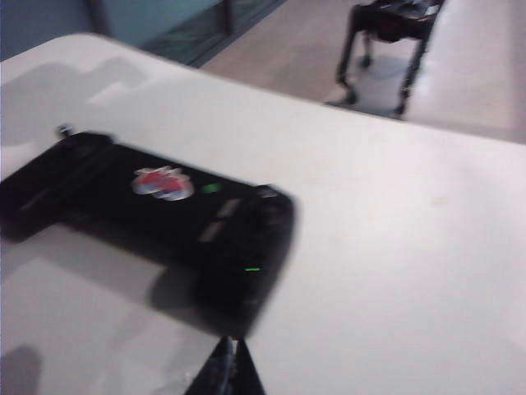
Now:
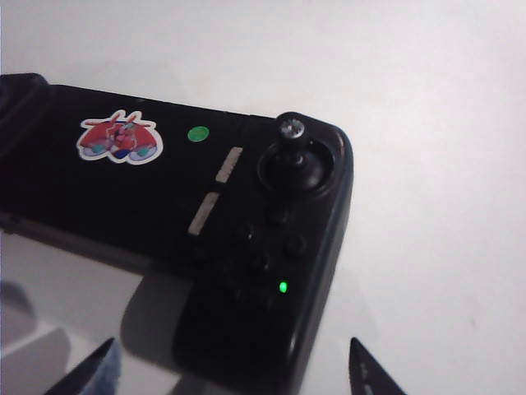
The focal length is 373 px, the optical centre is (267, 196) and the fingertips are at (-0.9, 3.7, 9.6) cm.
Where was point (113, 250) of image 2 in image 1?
[155, 245]
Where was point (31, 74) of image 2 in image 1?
[105, 136]
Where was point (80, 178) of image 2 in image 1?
[133, 203]
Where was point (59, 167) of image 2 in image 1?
[120, 195]
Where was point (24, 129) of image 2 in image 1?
[99, 169]
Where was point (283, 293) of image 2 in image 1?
[248, 271]
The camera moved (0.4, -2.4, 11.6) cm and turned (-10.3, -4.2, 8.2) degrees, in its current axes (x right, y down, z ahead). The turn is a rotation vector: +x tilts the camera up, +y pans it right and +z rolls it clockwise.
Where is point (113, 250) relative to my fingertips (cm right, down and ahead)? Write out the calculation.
Same point in image 1: (155, 245)
Lens distortion: small
With the camera's turn undone = (155, 245) rotated by (10.3, 4.2, -8.2) degrees = (188, 191)
Parallax in x = 188 − 113 = 75 px
Pixels from centre = 188 − 267 = -79 px
Depth = (focal length × move right − pixels from centre × move ahead) / parallax = (373 × 0.4 − (-79) × 11.6) / 75 = (149.2 − (-916.4)) / 75 = 1065.6 / 75 = 14.2 cm
Right of the camera = (x − centre x) × depth / focal length = (113 − 267) × 14.2 / 373 = -5.9 cm
Down from the camera = (y − centre y) × depth / focal length = (250 − 196) × 14.2 / 373 = 2.1 cm
Offset = (right, down, depth) − fingertips = (-5.9, 2.1, 14.2) − (-0.9, 3.7, 9.6) = (-5.0, -1.6, 4.6) cm
Would closing now pinch that exact spot? no
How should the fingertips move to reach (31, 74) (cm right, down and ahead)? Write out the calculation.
Same point in image 1: (105, 136)
Lens distortion: small
With the camera's turn undone = (105, 136) rotated by (10.3, 4.2, -8.2) degrees = (119, 90)
Parallax in x = 119 − 31 = 88 px
Pixels from centre = 119 − 267 = -148 px
Depth = (focal length × move right − pixels from centre × move ahead) / parallax = (373 × 0.4 − (-148) × 11.6) / 88 = (149.2 − (-1716.8)) / 88 = 1866 / 88 = 21.2 cm
Right of the camera = (x − centre x) × depth / focal length = (31 − 267) × 21.2 / 373 = -13.4 cm
Down from the camera = (y − centre y) × depth / focal length = (74 − 196) × 21.2 / 373 = -6.9 cm
Offset = (right, down, depth) − fingertips = (-13.4, -6.9, 21.2) − (-0.9, 3.7, 9.6) = (-12.5, -10.6, 11.6) cm
Would closing now pinch that exact spot? no
